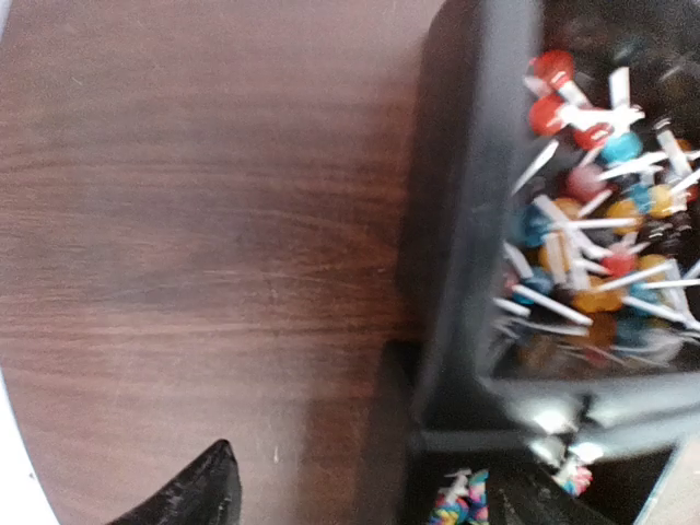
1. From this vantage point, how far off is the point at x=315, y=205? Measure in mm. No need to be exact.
129 mm.
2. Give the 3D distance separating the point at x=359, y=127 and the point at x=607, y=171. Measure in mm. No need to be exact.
95 mm.
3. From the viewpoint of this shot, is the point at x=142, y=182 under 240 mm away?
Yes.
